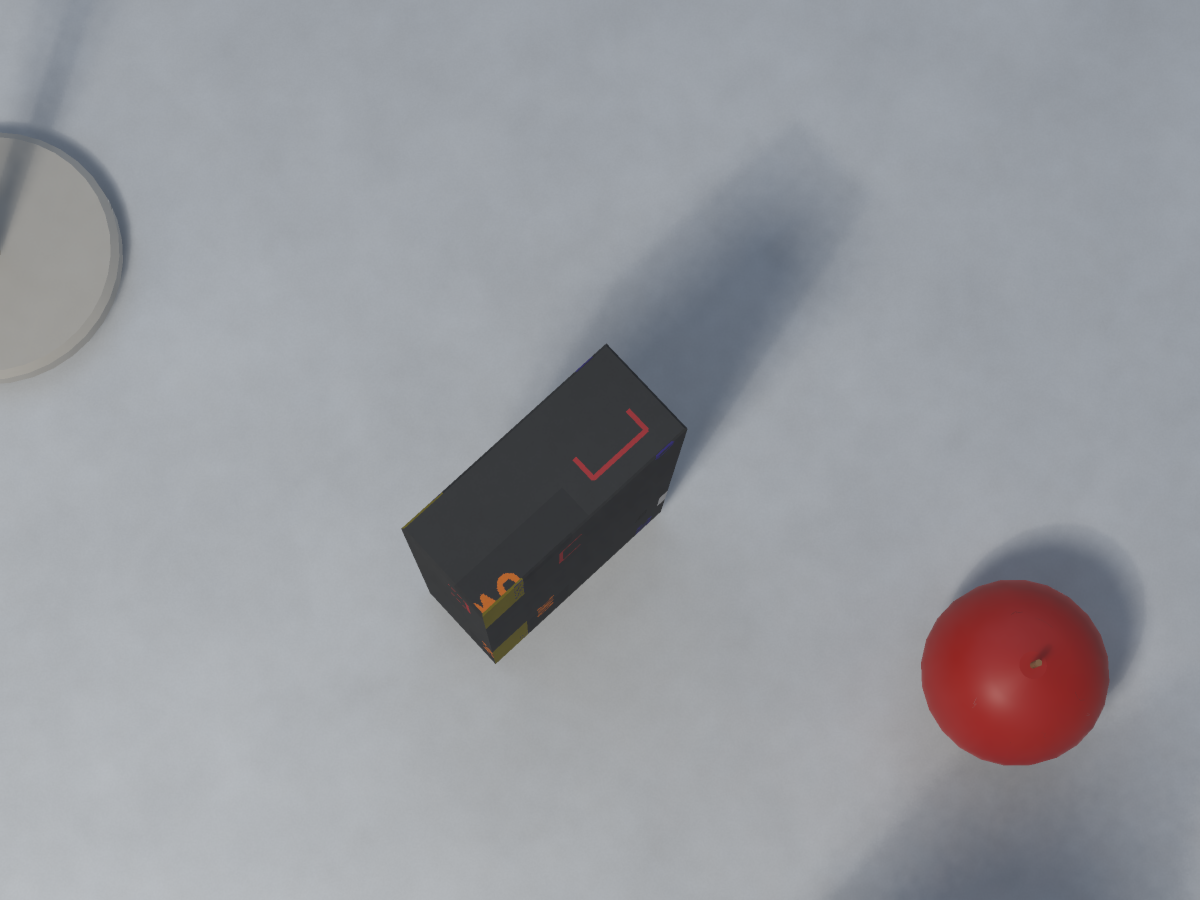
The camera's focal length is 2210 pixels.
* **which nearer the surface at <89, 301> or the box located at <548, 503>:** The box located at <548, 503>.
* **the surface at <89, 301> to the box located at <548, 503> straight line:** 276 mm.
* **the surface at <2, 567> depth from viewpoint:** 903 mm.
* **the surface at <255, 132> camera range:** 939 mm.
